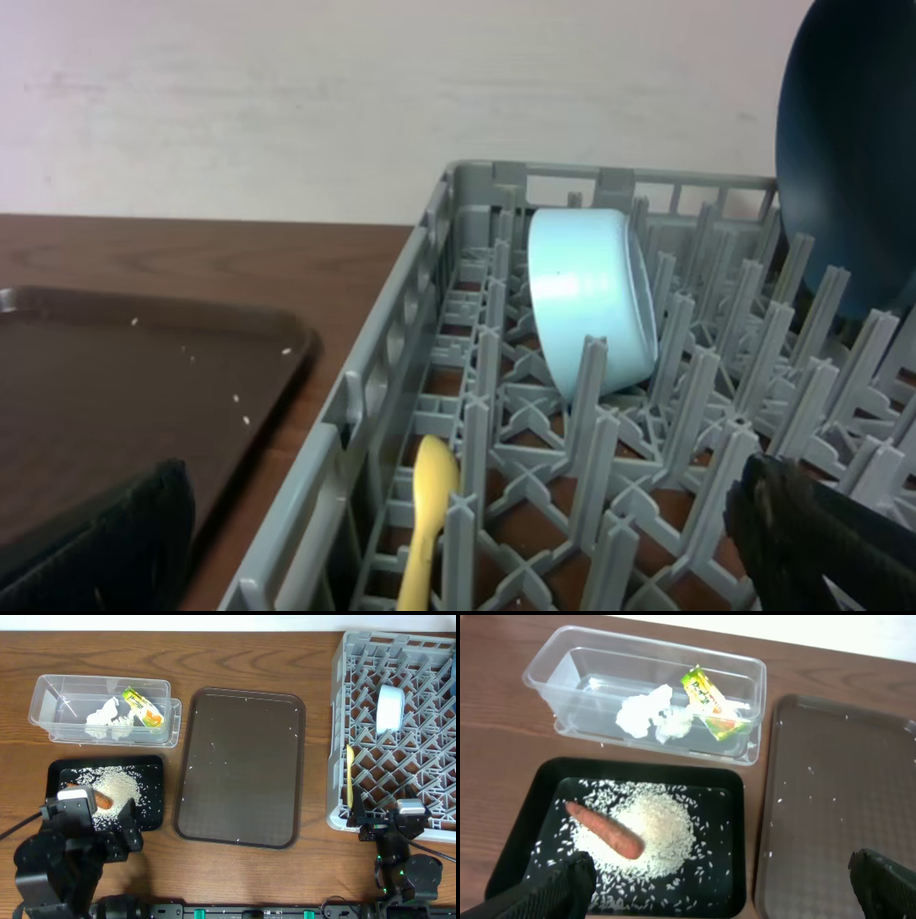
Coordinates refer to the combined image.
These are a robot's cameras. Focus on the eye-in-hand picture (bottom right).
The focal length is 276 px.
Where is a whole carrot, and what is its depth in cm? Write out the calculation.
Position in the image: (605, 829)
Edge pixels: (598, 836), (611, 818)
Size in the image = √((611 − 598)² + (836 − 818)²) = 22 px
Real size ≈ 2.7 cm
Depth = focal length × real size / size in the image = 276 × 2.7 / 22 = 33.9 cm
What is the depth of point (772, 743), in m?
0.467
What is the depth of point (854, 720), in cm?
52.6
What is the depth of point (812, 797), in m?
0.424
